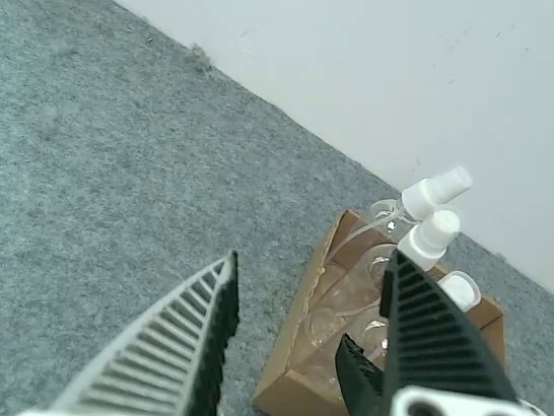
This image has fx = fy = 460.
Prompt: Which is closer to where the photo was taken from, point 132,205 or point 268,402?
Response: Point 268,402

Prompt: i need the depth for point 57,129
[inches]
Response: 13.0 inches

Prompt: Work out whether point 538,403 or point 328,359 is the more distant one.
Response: Point 538,403

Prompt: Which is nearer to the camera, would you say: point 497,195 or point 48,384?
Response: Point 48,384

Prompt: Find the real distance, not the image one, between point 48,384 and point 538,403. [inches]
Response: 13.5 inches

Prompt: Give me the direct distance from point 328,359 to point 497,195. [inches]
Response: 12.1 inches

